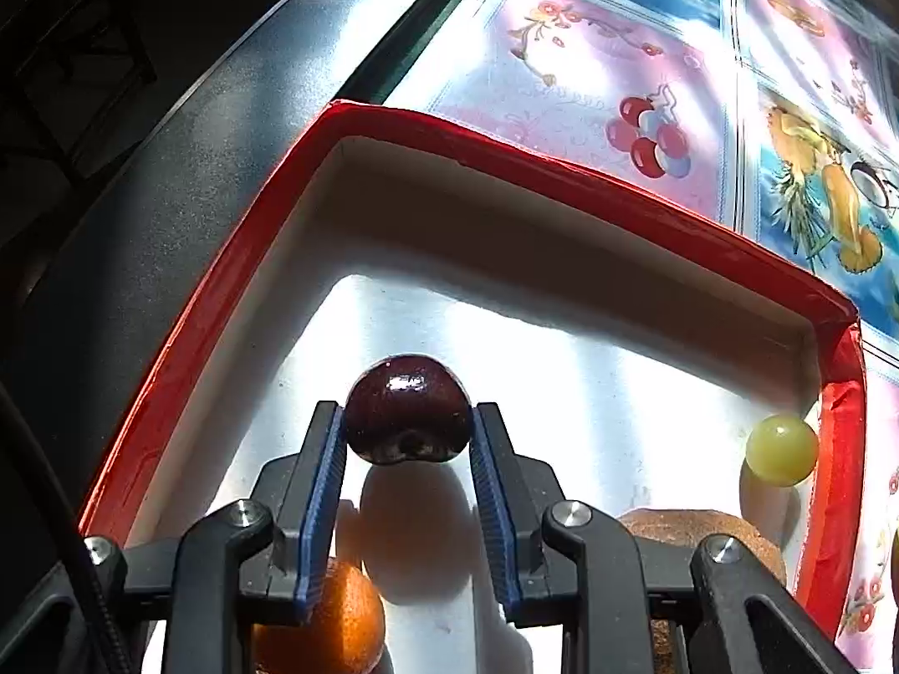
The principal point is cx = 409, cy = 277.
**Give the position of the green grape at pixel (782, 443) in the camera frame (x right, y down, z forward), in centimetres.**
11.3, 4.8, 12.0

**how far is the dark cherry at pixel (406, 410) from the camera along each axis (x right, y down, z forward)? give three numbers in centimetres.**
0.0, 2.9, 11.4

